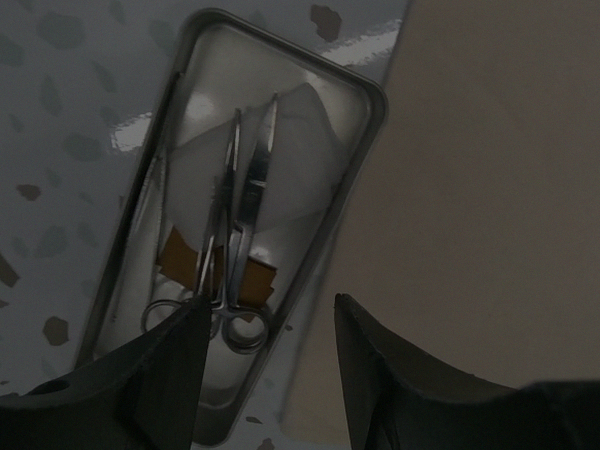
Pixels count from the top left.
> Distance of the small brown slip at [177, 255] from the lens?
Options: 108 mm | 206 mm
206 mm
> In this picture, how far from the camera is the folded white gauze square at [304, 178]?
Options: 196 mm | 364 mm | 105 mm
196 mm
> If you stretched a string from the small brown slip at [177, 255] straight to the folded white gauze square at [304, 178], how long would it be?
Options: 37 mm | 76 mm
76 mm
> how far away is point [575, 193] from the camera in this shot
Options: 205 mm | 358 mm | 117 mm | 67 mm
205 mm
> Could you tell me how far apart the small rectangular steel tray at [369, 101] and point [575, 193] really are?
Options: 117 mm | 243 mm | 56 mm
117 mm
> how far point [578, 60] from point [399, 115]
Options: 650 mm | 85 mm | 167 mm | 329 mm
85 mm
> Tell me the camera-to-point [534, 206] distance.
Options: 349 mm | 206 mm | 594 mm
206 mm
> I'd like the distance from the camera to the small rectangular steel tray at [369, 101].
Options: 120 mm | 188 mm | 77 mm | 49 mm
188 mm
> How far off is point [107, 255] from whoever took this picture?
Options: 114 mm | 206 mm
206 mm
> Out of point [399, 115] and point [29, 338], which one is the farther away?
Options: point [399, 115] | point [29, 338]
point [29, 338]
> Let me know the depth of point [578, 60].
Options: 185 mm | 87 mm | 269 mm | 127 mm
185 mm
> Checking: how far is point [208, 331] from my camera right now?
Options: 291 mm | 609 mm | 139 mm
139 mm
